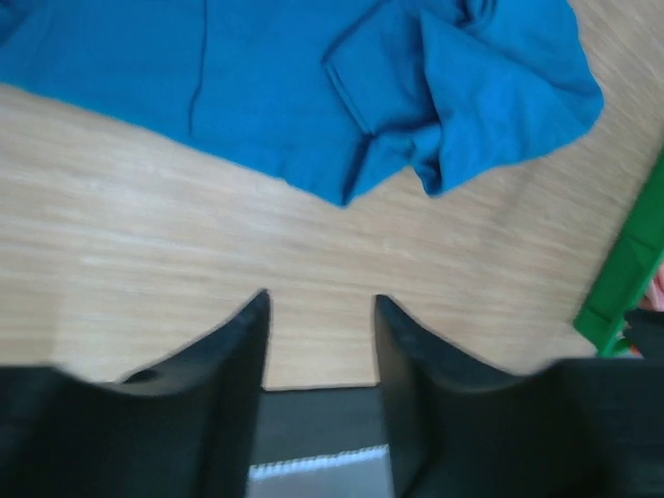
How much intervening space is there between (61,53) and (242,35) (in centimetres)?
8.8

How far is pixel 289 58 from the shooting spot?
0.24m

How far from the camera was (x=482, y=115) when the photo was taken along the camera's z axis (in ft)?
0.92

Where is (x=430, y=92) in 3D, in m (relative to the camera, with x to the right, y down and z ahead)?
(0.067, -0.109, 0.278)

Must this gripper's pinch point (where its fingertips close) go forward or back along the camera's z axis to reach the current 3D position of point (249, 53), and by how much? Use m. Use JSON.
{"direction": "forward", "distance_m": 0.079}

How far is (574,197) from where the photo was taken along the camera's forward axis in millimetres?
460

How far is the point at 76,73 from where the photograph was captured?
198 millimetres

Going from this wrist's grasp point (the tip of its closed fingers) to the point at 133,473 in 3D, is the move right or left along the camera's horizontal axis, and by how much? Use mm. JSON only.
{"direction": "left", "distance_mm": 23}

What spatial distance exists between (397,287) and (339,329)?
0.228 ft

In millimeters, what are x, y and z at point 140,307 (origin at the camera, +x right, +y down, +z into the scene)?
(-136, 40, 287)

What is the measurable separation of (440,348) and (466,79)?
23.0 cm

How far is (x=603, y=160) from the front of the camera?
45.1 cm

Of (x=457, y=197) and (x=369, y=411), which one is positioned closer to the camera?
(x=457, y=197)

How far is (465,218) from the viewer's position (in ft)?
1.29

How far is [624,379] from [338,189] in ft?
0.91

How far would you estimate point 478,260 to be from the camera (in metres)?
0.44

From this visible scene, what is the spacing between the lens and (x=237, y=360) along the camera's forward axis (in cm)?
9.7

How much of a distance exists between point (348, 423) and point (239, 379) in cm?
41.5

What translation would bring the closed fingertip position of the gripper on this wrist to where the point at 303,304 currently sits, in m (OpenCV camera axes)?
(-0.022, 0.028, 0.206)

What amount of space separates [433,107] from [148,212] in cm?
20.3

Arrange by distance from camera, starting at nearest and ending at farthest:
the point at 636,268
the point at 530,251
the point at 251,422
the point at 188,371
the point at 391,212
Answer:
1. the point at 188,371
2. the point at 251,422
3. the point at 391,212
4. the point at 530,251
5. the point at 636,268

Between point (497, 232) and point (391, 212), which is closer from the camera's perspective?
point (391, 212)

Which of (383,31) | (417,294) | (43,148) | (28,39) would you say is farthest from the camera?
(417,294)

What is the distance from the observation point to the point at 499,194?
400 mm

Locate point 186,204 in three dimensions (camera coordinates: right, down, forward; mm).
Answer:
(-96, -30, 265)

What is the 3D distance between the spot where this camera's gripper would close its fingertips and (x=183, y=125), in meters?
0.15

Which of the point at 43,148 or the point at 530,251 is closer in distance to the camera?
the point at 43,148
